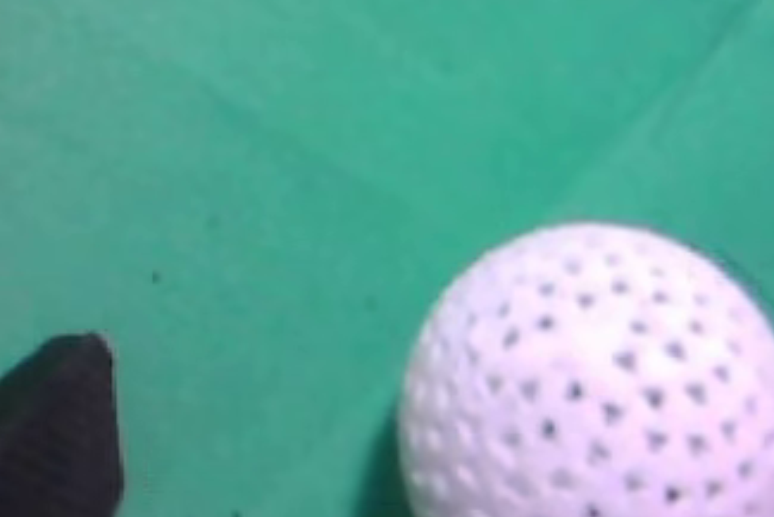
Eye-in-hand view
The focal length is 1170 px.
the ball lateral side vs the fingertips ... Right
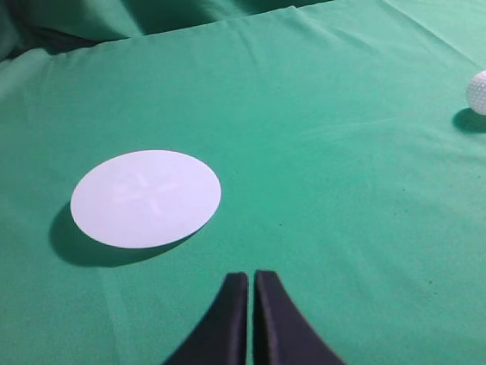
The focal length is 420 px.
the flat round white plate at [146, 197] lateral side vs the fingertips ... Left
